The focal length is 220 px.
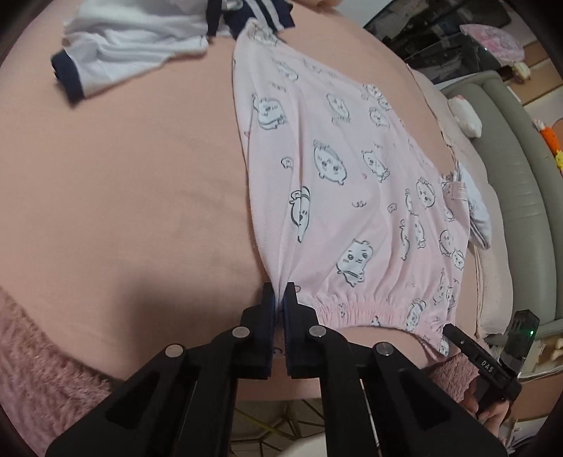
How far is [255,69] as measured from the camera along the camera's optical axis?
0.186 metres

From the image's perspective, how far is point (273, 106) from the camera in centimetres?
17.8

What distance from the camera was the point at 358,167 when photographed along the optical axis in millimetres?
205

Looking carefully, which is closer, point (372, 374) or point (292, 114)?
point (372, 374)

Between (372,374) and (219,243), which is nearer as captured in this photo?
(372,374)

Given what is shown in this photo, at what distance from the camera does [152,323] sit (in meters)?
0.108

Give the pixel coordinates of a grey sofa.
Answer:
[521, 158]

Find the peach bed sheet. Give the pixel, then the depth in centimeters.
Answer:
[123, 176], 11.9 centimeters

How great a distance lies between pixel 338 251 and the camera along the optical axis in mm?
166

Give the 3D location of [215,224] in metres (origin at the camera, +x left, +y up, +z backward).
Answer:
(0.041, 0.006, -0.141)

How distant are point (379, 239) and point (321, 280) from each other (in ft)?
0.266

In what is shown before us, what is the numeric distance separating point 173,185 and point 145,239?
0.136ft

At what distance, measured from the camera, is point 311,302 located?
149 millimetres

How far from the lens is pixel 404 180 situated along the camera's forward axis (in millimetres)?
246

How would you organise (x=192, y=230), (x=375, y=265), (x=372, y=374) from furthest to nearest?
1. (x=375, y=265)
2. (x=192, y=230)
3. (x=372, y=374)

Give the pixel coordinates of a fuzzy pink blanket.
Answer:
(42, 352)

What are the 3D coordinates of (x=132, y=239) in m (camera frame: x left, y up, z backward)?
(0.090, -0.004, -0.114)

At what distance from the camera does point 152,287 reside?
114 millimetres

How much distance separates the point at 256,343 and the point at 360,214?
0.149 metres

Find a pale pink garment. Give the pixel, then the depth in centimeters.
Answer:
(352, 176), 19.6 centimeters

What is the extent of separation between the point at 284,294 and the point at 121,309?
0.331 feet
